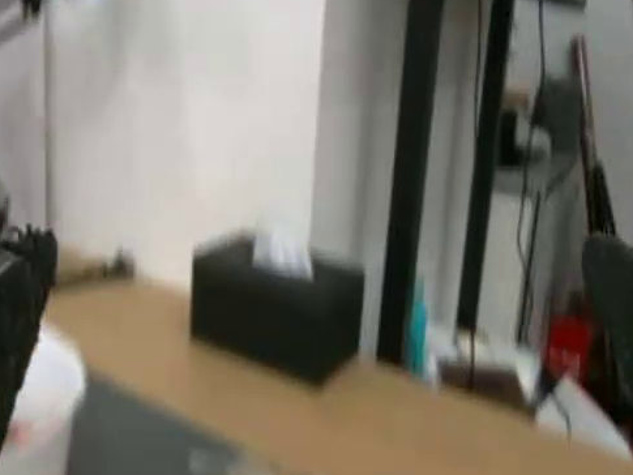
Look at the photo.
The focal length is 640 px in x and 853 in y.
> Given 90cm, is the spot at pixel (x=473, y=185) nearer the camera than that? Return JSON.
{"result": false}
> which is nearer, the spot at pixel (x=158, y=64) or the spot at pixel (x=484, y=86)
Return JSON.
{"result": "spot at pixel (x=158, y=64)"}
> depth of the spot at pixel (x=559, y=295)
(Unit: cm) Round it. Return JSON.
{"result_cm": 288}
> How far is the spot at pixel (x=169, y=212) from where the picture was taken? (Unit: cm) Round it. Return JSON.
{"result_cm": 101}
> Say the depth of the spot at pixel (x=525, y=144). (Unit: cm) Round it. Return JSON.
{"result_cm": 208}
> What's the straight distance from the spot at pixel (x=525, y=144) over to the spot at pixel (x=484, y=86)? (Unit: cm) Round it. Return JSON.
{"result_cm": 74}
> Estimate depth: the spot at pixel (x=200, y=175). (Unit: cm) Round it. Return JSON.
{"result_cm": 98}
